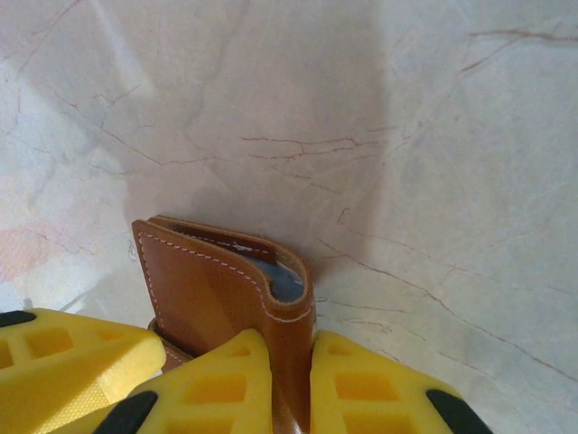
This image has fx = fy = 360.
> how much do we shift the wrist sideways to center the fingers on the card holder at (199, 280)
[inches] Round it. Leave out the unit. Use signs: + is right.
-1
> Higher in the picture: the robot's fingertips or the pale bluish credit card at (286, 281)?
the pale bluish credit card at (286, 281)
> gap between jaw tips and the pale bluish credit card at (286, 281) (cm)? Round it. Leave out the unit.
2
